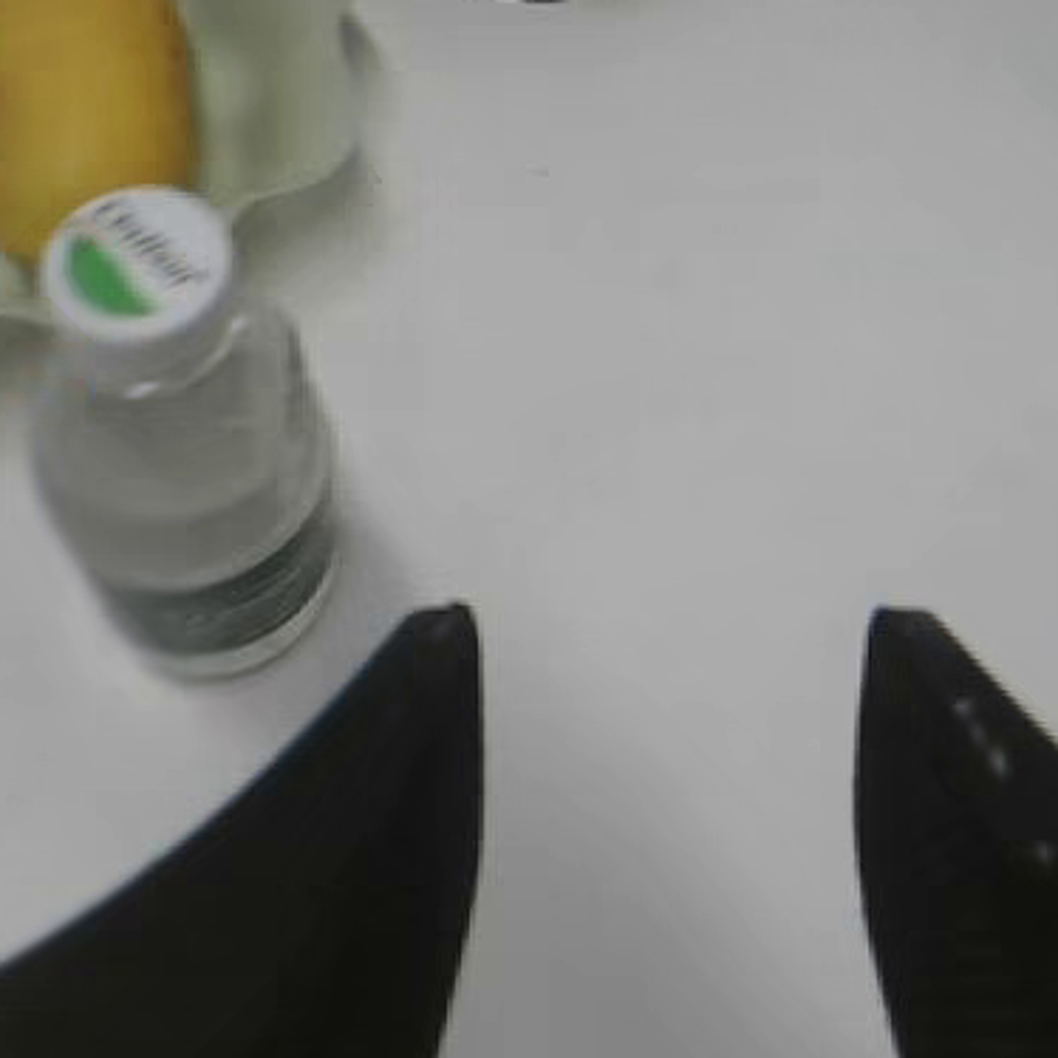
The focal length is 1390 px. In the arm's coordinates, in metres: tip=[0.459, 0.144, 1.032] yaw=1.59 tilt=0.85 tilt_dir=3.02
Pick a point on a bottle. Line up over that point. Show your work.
Bottle: pixel (182, 437)
Where the gripper would land: (479, 951)
Error right in the image ≈ -0.070 m
Error up in the image ≈ 0.082 m
Image right, in the arm's axes = (cos(yaw), sin(yaw)) = (cos(1.59), sin(1.59)) = (-0.019, 1.000)
Image up, in the arm's axes = (-sin(yaw), cos(yaw)) = (-1.000, -0.019)
Move = error right × image right + error up × image up = -0.070 × (-0.019, 1.000) + 0.082 × (-1.000, -0.019) = (-0.081, -0.072) m
Target = tip + move = (0.459, 0.144) + (-0.081, -0.072) = (0.378, 0.072) m
Length of the move = √((-0.081)² + (-0.072)²) = 0.108 m
Lined up already (within 0.02 m)? 0.108 ≥ 0.02, so no
